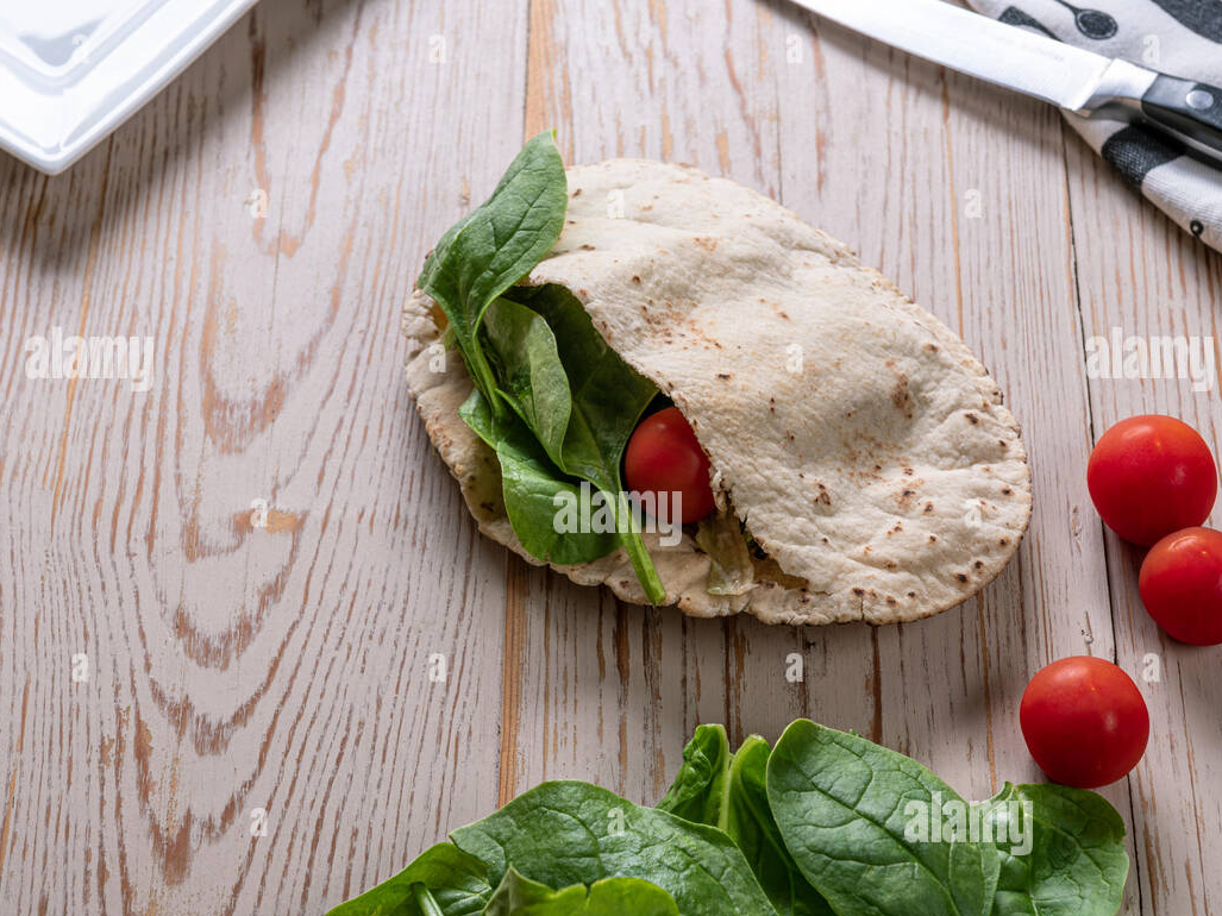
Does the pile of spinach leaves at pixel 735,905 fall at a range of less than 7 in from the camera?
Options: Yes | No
No
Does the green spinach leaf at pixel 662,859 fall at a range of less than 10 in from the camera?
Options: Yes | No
No
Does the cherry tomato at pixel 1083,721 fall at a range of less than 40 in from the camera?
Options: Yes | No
Yes
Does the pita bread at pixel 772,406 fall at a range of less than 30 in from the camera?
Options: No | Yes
Yes
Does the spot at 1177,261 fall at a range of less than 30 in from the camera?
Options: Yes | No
Yes
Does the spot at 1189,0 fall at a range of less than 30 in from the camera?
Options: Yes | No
Yes
